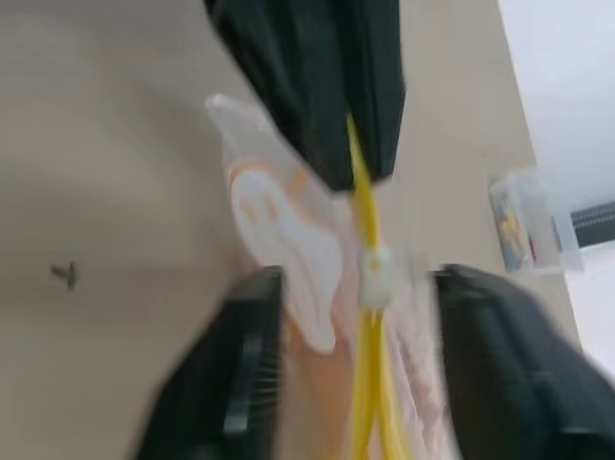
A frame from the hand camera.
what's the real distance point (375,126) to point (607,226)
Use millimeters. roughly 801 mm
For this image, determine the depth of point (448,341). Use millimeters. roughly 85 mm
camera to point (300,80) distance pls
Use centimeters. roughly 9.2 cm
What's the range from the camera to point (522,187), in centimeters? roughly 50.9 cm
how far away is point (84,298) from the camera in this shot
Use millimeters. roughly 144 mm
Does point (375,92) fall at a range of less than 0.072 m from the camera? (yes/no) no
